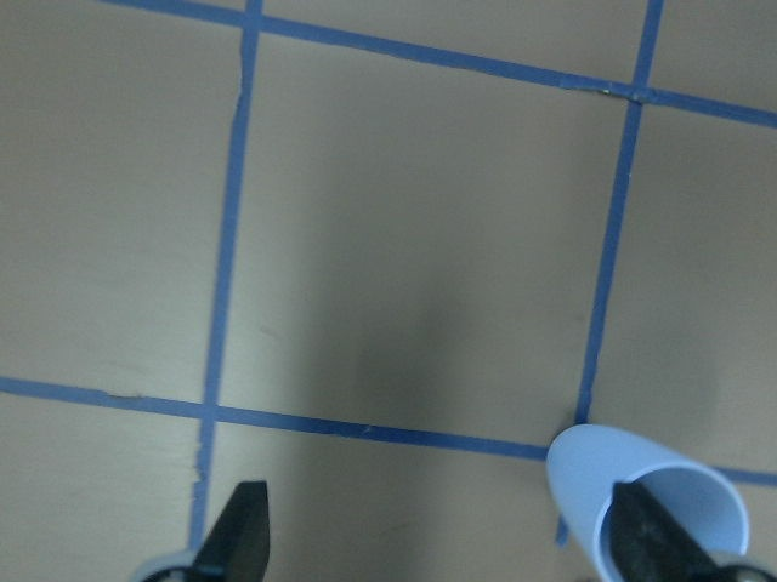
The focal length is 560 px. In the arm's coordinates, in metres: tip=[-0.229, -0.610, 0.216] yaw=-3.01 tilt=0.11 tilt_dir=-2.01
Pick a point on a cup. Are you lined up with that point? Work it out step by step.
Cup: pixel (591, 455)
Where the gripper would land: (394, 375)
Error right in the image: about 0.111 m
Error up in the image: about -0.043 m
Image right, in the arm's axes = (cos(yaw), sin(yaw)) = (cos(-3.01), sin(-3.01)) = (-0.991, -0.131)
Image up, in the arm's axes = (-sin(yaw), cos(yaw)) = (0.131, -0.991)
Move = error right * image right + error up * image up = 0.111 * (-0.991, -0.131) + (-0.043) * (0.131, -0.991) = (-0.116, 0.028) m
Goal = tip + move = (-0.229, -0.610) + (-0.116, 0.028) = (-0.345, -0.582) m
Length of the move = sqrt((-0.116)^2 + 0.028^2) = 0.119 m
Lined up (within 0.02 m)? 0.119 >= 0.02, so no
